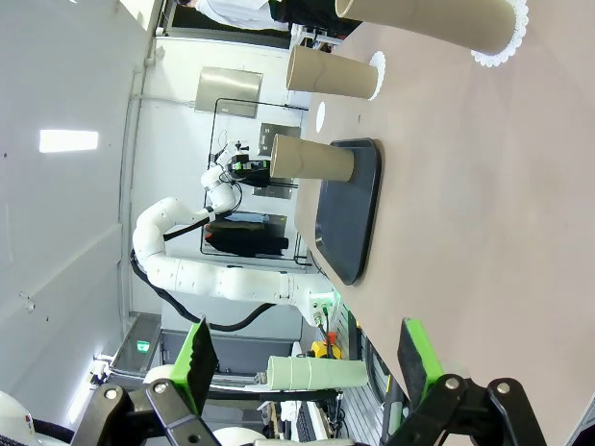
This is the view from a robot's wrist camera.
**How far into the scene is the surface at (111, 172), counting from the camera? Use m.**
around 3.76 m

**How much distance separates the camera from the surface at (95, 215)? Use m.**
around 3.39 m

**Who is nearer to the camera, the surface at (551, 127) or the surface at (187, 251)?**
the surface at (551, 127)

